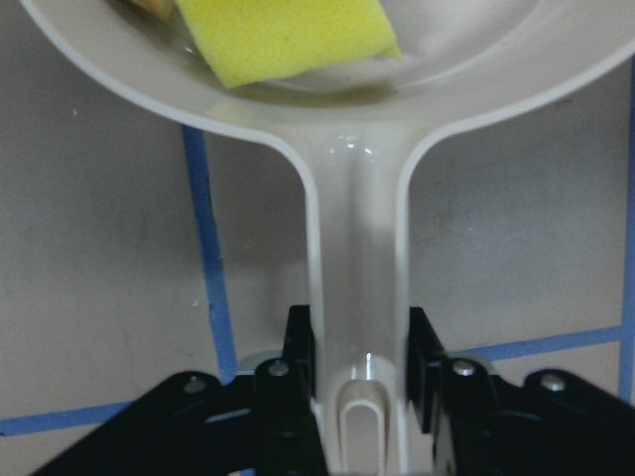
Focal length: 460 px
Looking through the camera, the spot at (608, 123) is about 255 mm away.
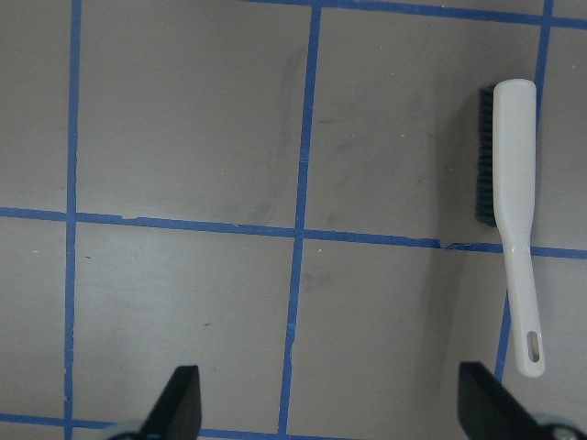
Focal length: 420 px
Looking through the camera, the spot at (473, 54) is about 435 mm away.
